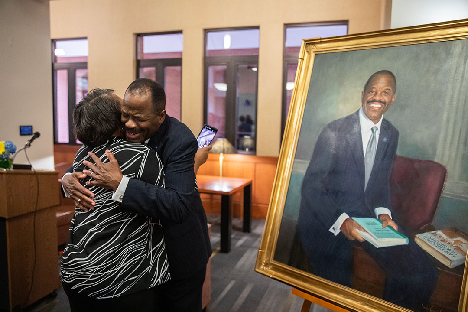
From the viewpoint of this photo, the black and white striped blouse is 1.62 meters away.
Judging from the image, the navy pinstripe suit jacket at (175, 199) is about 0.69 meters long.
